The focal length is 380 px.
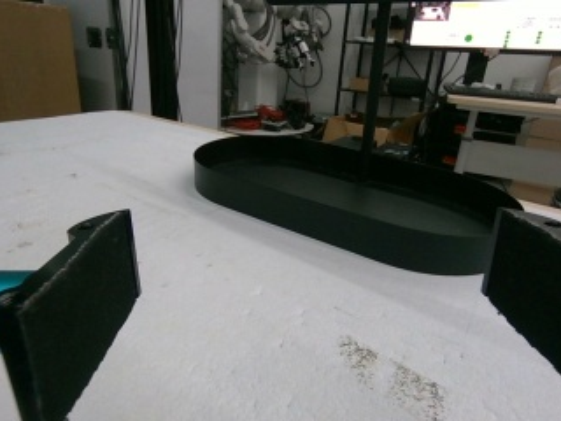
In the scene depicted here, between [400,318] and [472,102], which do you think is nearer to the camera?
[400,318]

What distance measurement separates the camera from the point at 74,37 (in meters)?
2.40

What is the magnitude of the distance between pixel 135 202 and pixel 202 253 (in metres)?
0.11

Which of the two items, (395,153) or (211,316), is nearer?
(211,316)

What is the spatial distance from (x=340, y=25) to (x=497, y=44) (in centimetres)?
214.0

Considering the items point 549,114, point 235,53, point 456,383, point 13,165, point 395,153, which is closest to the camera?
point 456,383

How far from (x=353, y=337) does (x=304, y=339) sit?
2.5 centimetres

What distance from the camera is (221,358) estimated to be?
0.564 ft

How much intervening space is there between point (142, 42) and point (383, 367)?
1.73m

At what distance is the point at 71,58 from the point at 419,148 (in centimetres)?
226.0

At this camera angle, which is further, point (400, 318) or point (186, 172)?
point (186, 172)

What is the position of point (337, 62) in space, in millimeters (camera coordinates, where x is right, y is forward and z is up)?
(514, 3464, 1344)

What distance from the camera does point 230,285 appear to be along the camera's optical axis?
0.22 metres

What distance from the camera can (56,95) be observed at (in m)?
1.98

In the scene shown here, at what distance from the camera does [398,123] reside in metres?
2.56

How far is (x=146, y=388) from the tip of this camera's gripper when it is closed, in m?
0.10

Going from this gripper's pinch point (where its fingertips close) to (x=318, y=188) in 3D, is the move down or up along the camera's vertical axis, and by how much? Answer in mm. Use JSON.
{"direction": "up", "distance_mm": 28}

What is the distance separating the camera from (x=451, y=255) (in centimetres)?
24.6

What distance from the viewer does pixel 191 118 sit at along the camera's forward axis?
2640 mm

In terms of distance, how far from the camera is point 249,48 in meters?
3.08

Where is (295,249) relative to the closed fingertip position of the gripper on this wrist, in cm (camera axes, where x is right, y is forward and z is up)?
(0.5, 15.6, -2.1)

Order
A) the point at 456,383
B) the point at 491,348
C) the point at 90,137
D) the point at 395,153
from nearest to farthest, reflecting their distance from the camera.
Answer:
the point at 456,383, the point at 491,348, the point at 90,137, the point at 395,153

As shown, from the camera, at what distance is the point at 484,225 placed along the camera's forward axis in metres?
0.33

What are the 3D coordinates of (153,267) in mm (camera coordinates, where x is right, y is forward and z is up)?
(-79, 235, -36)

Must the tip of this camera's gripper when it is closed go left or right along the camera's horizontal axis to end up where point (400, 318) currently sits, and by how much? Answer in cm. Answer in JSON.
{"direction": "right", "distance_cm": 5.9}

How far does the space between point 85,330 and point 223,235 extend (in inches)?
8.35

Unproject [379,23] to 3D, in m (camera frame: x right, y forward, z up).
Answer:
(0.087, 0.337, 0.165)
